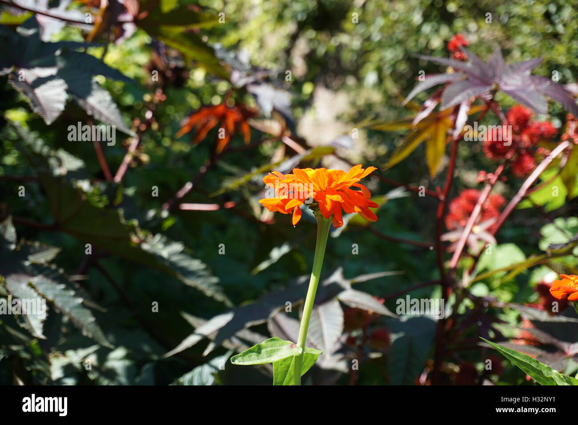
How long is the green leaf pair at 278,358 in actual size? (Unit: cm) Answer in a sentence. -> It's 4.8 cm long.
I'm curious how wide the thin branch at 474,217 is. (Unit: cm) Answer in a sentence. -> That'd be about 0.7 cm.
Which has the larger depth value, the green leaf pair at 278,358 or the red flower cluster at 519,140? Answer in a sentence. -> The red flower cluster is further.
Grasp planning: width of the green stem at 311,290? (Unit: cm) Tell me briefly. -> Around 0.5 cm, I'd say.
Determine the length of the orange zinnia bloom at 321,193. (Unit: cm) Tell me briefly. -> Best guess, 6.4 cm.
